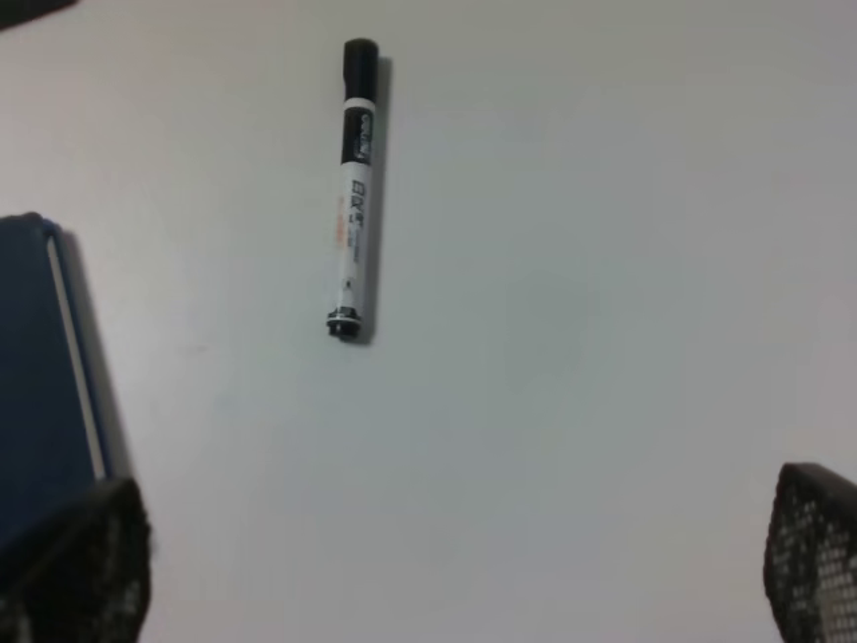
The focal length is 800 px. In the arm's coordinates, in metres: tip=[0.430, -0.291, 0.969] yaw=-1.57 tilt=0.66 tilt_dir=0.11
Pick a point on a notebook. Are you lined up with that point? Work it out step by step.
Notebook: at (51, 441)
Going straight down, the gripper lands at: (481, 538)
Offset right in the picture ≈ -0.179 m
Offset up in the picture ≈ 0.041 m
Picture right, in the arm's axes = (cos(yaw), sin(yaw)) = (cos(-1.57), sin(-1.57)) = (0.001, -1.000)
Picture up, in the arm's axes = (-sin(yaw), cos(yaw)) = (1.000, 0.001)
Move = offset right × picture right + offset up × picture up = -0.179 × (0.001, -1.000) + 0.041 × (1.000, 0.001) = (0.041, 0.179) m
Target = tip + move = (0.430, -0.291) + (0.041, 0.179) = (0.471, -0.112) m
Length of the move = √(0.041² + 0.179²) = 0.184 m
Lined up (within 0.02 m)? 0.184 ≥ 0.02, so no
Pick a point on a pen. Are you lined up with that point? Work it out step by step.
Pen: at (362, 52)
Going straight down, the gripper lands at: (481, 538)
Offset right in the picture ≈ -0.051 m
Offset up in the picture ≈ 0.221 m
Picture right, in the arm's axes = (cos(yaw), sin(yaw)) = (cos(-1.57), sin(-1.57)) = (0.001, -1.000)
Picture up, in the arm's axes = (-sin(yaw), cos(yaw)) = (1.000, 0.001)
Move = offset right × picture right + offset up × picture up = -0.051 × (0.001, -1.000) + 0.221 × (1.000, 0.001) = (0.221, 0.051) m
Target = tip + move = (0.430, -0.291) + (0.221, 0.051) = (0.651, -0.240) m
Length of the move = √(0.221² + 0.051²) = 0.227 m
Lined up (within 0.02 m)? 0.227 ≥ 0.02, so no
